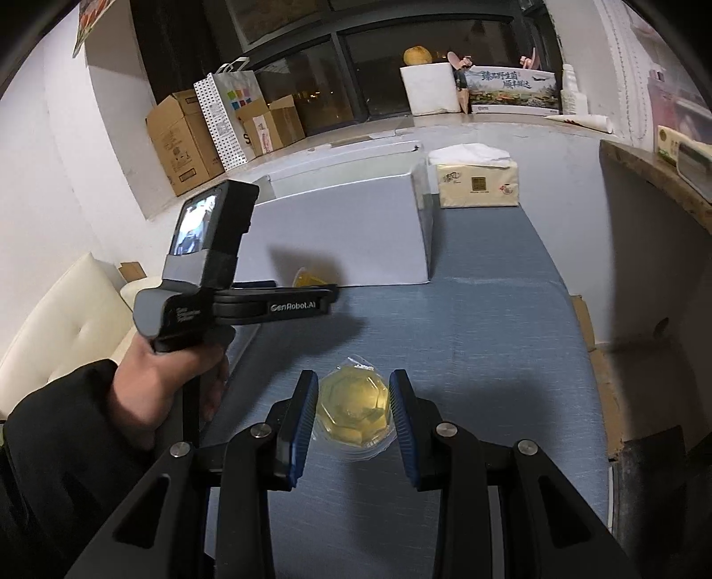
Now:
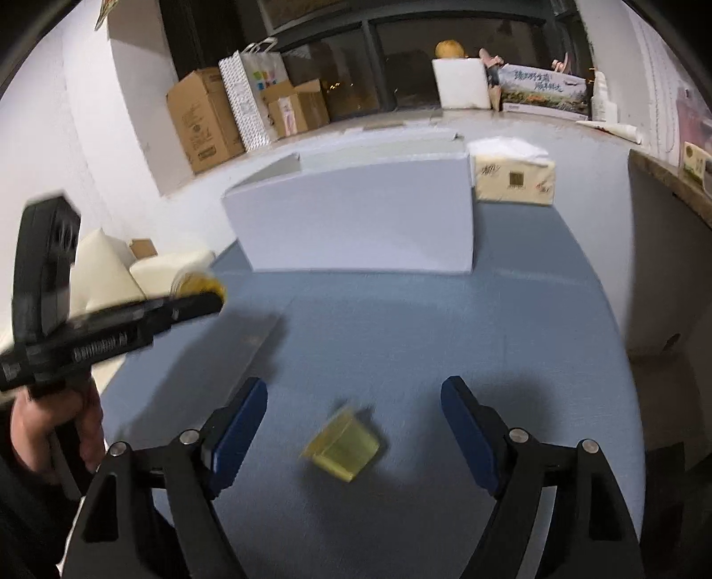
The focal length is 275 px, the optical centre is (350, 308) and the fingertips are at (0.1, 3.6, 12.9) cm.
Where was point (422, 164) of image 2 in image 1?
[373, 186]
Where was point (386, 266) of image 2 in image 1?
[348, 281]
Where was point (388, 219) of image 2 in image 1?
[343, 240]
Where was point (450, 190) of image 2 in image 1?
[400, 209]
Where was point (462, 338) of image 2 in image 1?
[415, 347]
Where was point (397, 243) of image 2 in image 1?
[355, 261]
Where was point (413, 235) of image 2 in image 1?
[368, 253]
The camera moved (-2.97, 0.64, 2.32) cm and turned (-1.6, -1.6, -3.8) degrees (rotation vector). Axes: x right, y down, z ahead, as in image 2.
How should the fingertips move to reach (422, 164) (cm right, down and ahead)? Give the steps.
Match in image 1: (373, 186)
Lens distortion: too large to triangulate
Estimated depth ≈ 19.6 cm
Right of the camera ≈ 5.8 cm
Down from the camera ≈ -11.7 cm
Offset = (right, down, depth) - fingertips = (5.8, -11.7, 19.6) - (0.1, 3.6, 12.9) = (5.7, -15.3, 6.7) cm
Between the fingers? no
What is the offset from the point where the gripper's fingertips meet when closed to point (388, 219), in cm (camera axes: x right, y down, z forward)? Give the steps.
Match in image 1: (343, 240)
Lens distortion: small
Corrected for the turn = (343, 240) rotated by (1.6, 1.6, 3.8) degrees = (355, 232)
Parallax in x = 355 - 388 = -33 px
Pixels from centre = 355 - 350 = 5 px
Depth = (focal length * move right - pixels from centre * move ahead) / parallax = (275 * (-2.97) - 5 * 2.32) / (-33) = (-816.75 - 11.6) / (-33) = -828.35 / (-33) = 25.1 cm
Right of the camera ≈ 3.6 cm
Down from the camera ≈ -8.5 cm
Offset = (right, down, depth) - fingertips = (3.6, -8.5, 25.1) - (0.1, 3.6, 12.9) = (3.5, -12.1, 12.2) cm
Between the fingers? no
